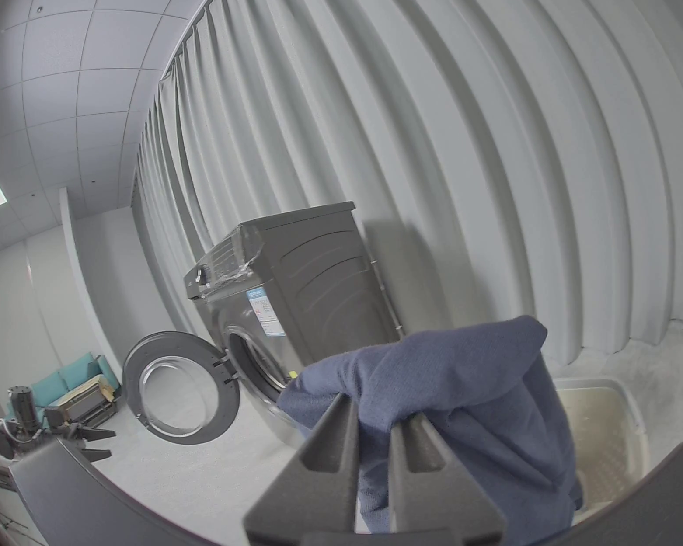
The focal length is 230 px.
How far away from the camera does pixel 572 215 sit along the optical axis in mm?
500

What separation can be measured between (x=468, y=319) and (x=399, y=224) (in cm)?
47.3

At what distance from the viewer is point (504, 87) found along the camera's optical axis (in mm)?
439

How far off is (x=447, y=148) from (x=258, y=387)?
1080mm

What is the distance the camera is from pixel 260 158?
45.93 inches

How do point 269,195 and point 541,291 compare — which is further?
point 269,195

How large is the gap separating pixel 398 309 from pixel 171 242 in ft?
7.167

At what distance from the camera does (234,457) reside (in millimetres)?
898

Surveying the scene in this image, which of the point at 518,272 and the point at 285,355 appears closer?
the point at 285,355

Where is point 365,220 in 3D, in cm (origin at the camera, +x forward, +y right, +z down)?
(86.5, 9.2, -20.4)

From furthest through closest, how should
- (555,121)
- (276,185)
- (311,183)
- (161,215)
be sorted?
(161,215) → (276,185) → (311,183) → (555,121)

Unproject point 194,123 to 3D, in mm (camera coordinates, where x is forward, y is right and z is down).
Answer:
(1333, -1110, -1076)

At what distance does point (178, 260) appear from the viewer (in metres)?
1.961

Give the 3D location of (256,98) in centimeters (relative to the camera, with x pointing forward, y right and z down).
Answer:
(99.2, -47.5, -91.7)

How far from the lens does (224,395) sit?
0.761 metres

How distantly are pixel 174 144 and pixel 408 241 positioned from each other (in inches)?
78.46

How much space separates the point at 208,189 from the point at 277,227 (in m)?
1.352

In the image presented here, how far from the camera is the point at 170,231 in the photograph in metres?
1.879

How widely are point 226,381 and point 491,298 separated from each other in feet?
3.443

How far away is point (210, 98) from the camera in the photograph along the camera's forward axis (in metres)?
1.191

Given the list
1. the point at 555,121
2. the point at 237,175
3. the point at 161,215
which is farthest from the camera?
the point at 161,215

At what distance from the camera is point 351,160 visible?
830 millimetres
